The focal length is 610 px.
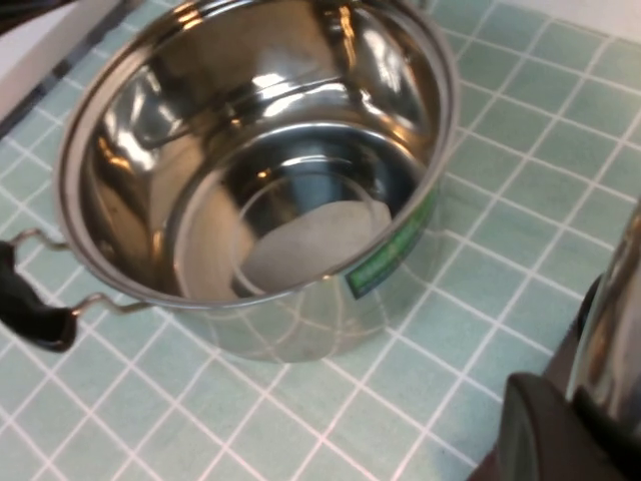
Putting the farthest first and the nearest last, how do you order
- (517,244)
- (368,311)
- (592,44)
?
(592,44) > (517,244) > (368,311)

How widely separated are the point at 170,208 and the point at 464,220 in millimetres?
215

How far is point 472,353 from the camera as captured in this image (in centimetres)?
38.8

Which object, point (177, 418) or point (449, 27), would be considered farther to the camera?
point (449, 27)

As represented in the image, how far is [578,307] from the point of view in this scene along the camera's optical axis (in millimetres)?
387

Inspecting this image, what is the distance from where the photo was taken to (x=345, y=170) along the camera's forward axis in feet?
1.516

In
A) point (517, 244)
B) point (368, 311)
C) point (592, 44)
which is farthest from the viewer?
point (592, 44)

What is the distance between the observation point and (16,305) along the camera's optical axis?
299 mm

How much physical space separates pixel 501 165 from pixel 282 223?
6.56 inches

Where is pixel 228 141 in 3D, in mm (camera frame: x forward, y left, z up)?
(470, 69, 87)

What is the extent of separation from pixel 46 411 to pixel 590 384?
0.413 m

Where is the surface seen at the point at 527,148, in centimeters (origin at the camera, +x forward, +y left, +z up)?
(44.9, -15.3, 7.7)

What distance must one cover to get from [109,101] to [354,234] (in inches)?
7.36

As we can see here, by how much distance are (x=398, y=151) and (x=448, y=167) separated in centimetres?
4.5

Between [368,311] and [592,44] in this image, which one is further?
[592,44]

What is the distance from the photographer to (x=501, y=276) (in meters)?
0.408

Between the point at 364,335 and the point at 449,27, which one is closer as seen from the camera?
the point at 364,335

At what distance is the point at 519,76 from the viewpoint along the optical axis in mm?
481

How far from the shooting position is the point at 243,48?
0.429 m

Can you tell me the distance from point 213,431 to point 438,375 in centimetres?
15.0

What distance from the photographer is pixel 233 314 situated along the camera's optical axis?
0.306 metres

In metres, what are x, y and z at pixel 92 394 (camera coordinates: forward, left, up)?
(0.430, 0.159, -0.099)

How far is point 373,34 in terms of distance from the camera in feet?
1.310
